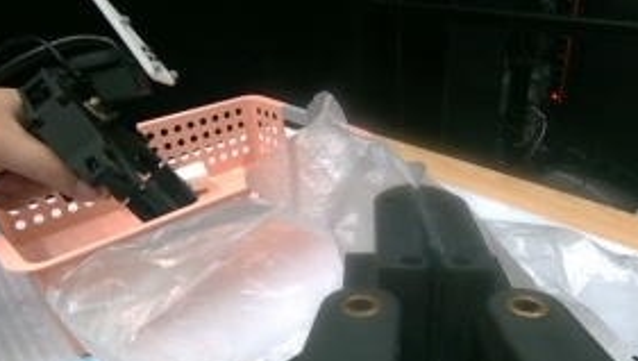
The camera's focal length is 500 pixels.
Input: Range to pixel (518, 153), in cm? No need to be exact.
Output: It's 193 centimeters away.
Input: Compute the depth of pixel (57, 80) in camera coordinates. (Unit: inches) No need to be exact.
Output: Close to 13 inches.
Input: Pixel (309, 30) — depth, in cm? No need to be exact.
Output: I'd estimate 161 centimeters.
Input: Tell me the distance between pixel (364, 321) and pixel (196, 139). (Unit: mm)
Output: It comes to 530 millimeters.
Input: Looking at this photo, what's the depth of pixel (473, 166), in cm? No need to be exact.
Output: Depth: 60 centimeters.
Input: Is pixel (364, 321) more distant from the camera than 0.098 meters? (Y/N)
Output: N
